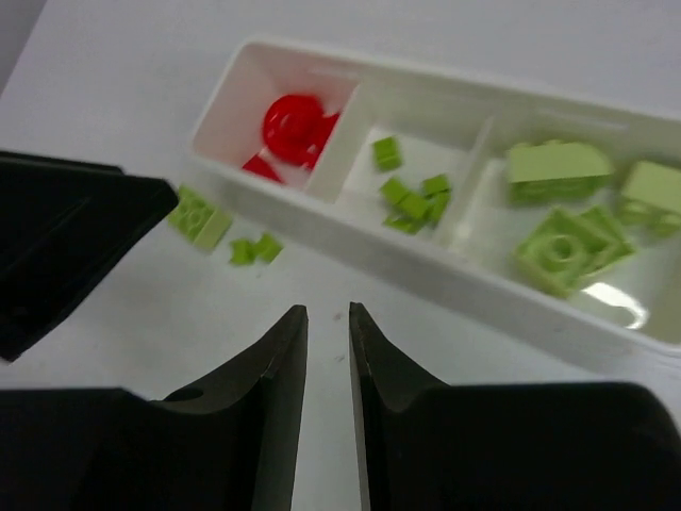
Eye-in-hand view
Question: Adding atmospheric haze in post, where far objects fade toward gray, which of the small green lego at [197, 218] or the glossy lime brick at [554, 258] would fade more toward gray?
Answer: the small green lego

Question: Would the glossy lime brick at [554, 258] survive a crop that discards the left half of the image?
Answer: yes

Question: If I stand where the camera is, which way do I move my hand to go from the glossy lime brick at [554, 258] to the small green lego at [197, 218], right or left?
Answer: left

